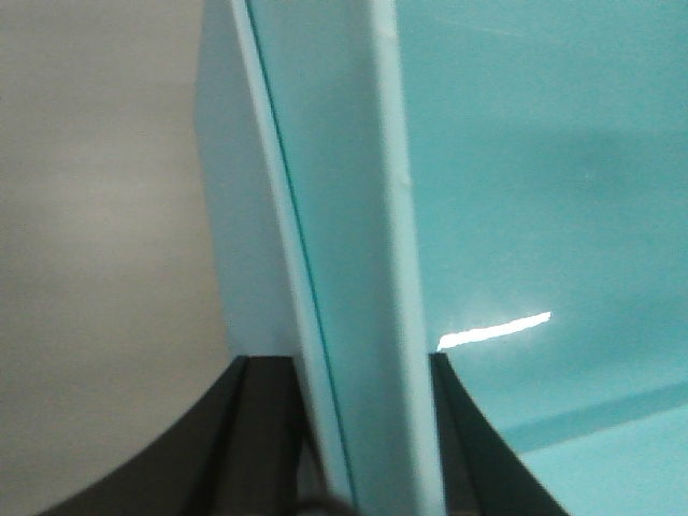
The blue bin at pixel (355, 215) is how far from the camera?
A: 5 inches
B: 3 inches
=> B: 3 inches
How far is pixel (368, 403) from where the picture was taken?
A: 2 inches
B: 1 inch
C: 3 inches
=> C: 3 inches
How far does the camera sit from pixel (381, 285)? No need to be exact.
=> 3 inches
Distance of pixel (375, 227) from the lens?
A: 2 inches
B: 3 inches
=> B: 3 inches
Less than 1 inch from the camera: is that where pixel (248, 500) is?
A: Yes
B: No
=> B: No
